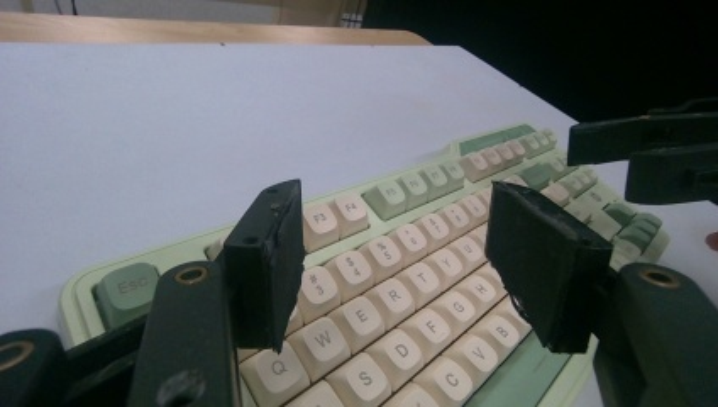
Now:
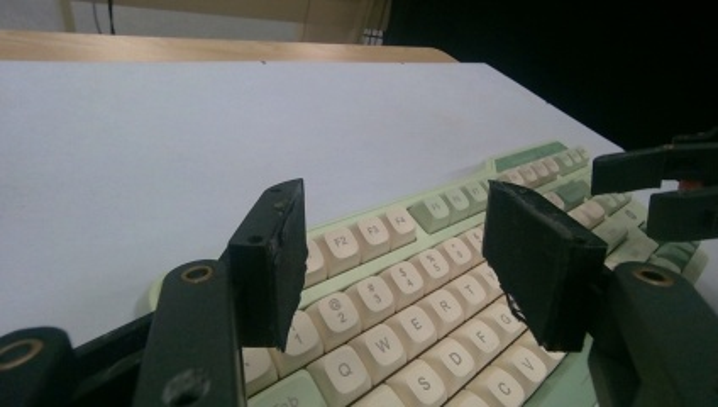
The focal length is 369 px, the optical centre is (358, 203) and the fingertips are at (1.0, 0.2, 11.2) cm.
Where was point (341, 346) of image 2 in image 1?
[320, 318]
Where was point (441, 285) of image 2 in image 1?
[419, 259]
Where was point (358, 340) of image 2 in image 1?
[336, 312]
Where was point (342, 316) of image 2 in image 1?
[322, 289]
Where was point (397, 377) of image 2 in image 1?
[375, 346]
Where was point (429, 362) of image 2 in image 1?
[407, 331]
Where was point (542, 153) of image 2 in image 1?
[509, 136]
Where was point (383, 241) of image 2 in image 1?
[362, 217]
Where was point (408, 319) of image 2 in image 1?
[387, 291]
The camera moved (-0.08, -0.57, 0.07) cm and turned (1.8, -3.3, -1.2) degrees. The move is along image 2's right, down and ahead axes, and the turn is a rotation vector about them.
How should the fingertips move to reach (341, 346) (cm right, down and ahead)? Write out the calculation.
Match in image 1: (320, 318)
Lens distortion: small
With the camera's turn undone = (320, 318) rotated by (-1.8, 3.3, 1.2) degrees = (339, 330)
Disparity in y = 330 − 346 = -16 px
Pixels from centre = 330 − 203 = 127 px
Depth = (focal length × move down − pixels from centre × move ahead) ÷ disparity = (369 × (-0.57) − 127 × 0.07) ÷ (-16) = (-210.33 − 8.89) ÷ (-16) = -219.22 ÷ (-16) = 13.7 cm
Right of the camera = (x − centre x) × depth ÷ focal length = (341 − 358) × 13.7 ÷ 369 = -0.6 cm
Down from the camera = (y − centre y) × depth ÷ focal length = (346 − 203) × 13.7 ÷ 369 = 5.3 cm
Offset = (right, down, depth) − fingertips = (-0.6, 5.3, 13.7) − (1.0, 0.2, 11.2) = (-1.6, 5.1, 2.5) cm
Between the fingers? no
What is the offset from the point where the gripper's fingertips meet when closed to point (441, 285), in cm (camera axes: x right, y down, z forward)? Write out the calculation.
Match in image 1: (419, 259)
Lens distortion: small
With the camera's turn undone = (419, 259) rotated by (-1.8, 3.3, 1.2) degrees = (440, 273)
Disparity in y = 273 − 285 = -12 px
Pixels from centre = 273 − 203 = 70 px
Depth = (focal length × move down − pixels from centre × move ahead) ÷ disparity = (369 × (-0.57) − 70 × 0.07) ÷ (-12) = (-210.33 − 4.9) ÷ (-12) = -215.23 ÷ (-12) = 17.9 cm
Right of the camera = (x − centre x) × depth ÷ focal length = (441 − 358) × 17.9 ÷ 369 = 4.0 cm
Down from the camera = (y − centre y) × depth ÷ focal length = (285 − 203) × 17.9 ÷ 369 = 4.0 cm
Offset = (right, down, depth) − fingertips = (4.0, 4.0, 17.9) − (1.0, 0.2, 11.2) = (3.0, 3.8, 6.7) cm
Between the fingers? no
